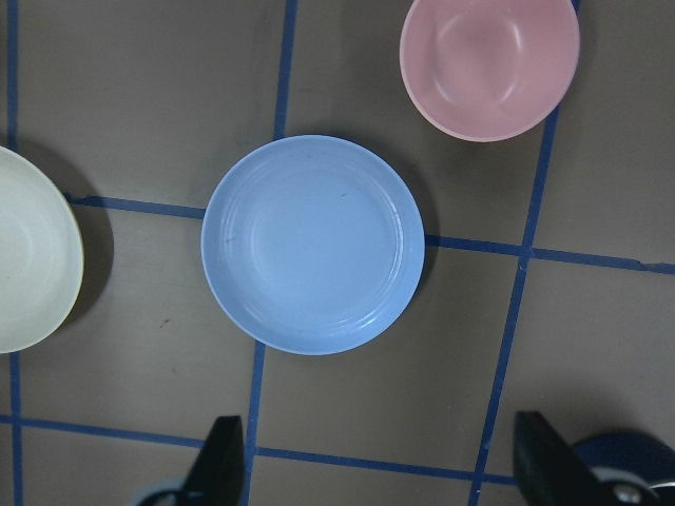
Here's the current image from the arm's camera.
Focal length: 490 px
Input: Okay so which is closer to the fingers, the blue plate located at column 312, row 234 or the pink plate located at column 488, row 65? Format: JSON
Output: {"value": "blue plate"}
